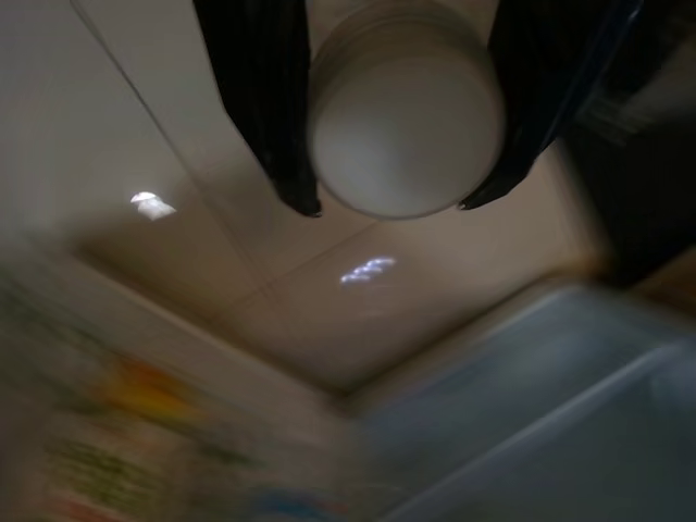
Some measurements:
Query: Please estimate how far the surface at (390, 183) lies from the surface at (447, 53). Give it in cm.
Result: ~2.4 centimetres
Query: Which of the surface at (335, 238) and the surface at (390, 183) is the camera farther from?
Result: The surface at (335, 238)
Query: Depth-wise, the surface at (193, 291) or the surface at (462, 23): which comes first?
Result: The surface at (462, 23)
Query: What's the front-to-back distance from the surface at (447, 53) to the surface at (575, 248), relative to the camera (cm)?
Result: ~76.7 centimetres
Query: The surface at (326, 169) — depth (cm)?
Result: ~8.1 centimetres
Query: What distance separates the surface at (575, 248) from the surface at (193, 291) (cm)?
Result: ~72.6 centimetres
